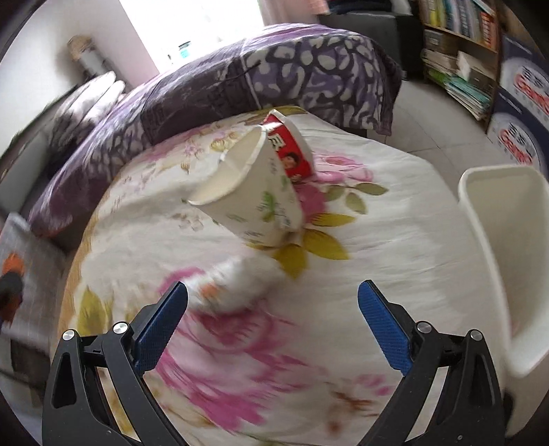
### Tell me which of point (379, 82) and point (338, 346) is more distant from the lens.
Point (379, 82)

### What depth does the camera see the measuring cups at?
Not in this picture

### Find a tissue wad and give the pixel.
(236, 286)

